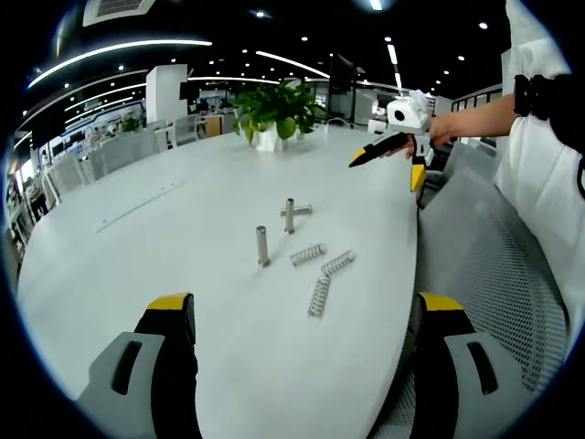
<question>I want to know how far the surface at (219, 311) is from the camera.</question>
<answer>184 mm</answer>
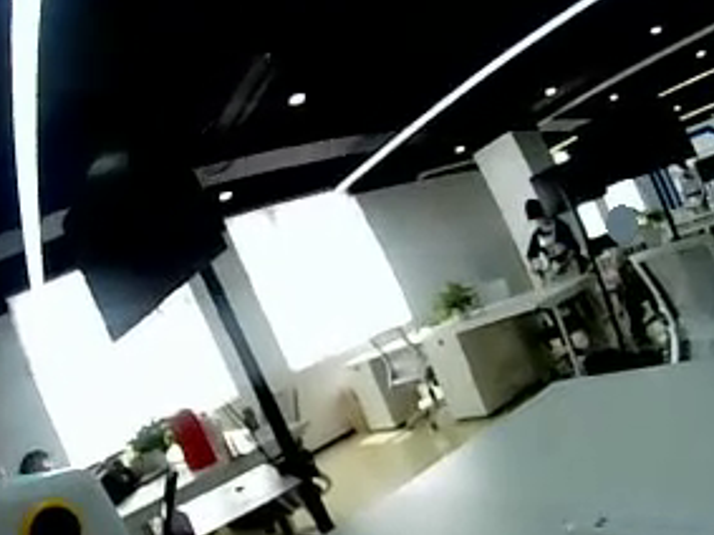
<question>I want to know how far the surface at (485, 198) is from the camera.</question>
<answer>6584 mm</answer>
